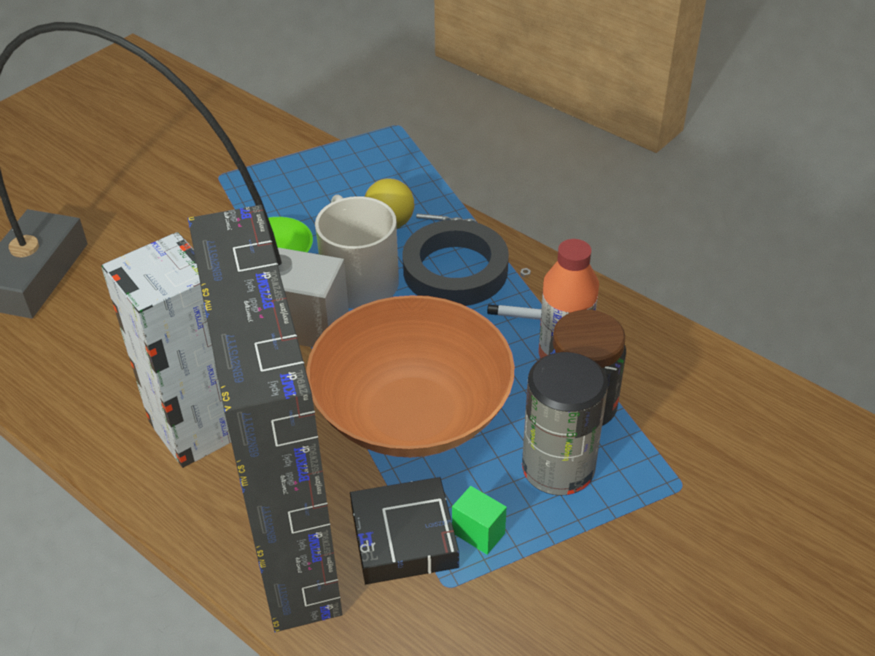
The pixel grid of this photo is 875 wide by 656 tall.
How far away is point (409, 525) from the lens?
92.6 centimetres

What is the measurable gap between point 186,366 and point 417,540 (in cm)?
24.2

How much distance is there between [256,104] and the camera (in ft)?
4.648

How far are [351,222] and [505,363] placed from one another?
0.841 feet

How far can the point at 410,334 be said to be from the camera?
3.548ft

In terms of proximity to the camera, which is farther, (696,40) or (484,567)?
(696,40)

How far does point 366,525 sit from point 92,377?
0.342m

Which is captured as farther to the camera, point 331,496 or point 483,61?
point 483,61

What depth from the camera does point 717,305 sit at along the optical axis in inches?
86.49

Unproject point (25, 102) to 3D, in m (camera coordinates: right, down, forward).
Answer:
(-0.531, -0.291, 1.426)

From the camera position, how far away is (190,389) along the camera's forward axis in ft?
3.119

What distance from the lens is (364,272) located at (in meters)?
1.112

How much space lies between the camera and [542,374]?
0.915 meters

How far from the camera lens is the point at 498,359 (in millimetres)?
1033

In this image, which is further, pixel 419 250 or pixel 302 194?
pixel 302 194

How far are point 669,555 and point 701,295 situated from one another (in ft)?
4.433

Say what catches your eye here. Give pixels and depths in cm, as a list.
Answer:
- bowl (410, 375): 107.5 cm
- box (404, 530): 92.2 cm

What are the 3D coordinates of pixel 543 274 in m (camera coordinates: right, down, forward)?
(0.114, -0.057, 1.184)
